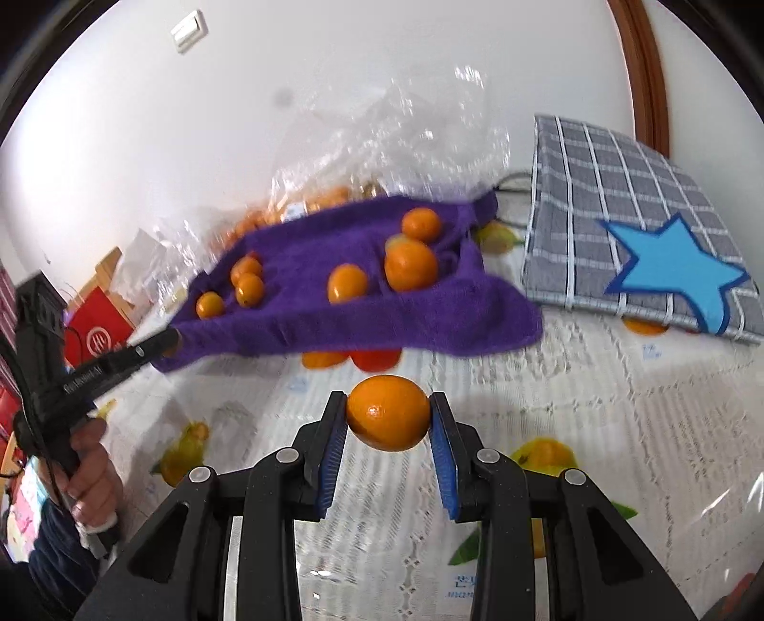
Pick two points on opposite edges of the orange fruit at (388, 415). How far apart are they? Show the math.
Actual span ≈ 2.9 cm
Opposite edges: (388, 375), (388, 451)
Span in pixels = 451 − 375 = 76 px
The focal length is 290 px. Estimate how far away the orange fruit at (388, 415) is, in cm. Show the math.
Depth = focal length × actual span / span in pixels = 290 × 2.9 / 76 = 11.1 cm
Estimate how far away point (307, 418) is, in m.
0.183
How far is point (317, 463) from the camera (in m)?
0.072
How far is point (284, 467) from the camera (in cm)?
6.9
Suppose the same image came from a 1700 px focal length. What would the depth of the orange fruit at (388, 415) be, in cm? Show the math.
Depth = focal length × actual span / span in pixels = 1700 × 2.9 / 76 = 64.9 cm
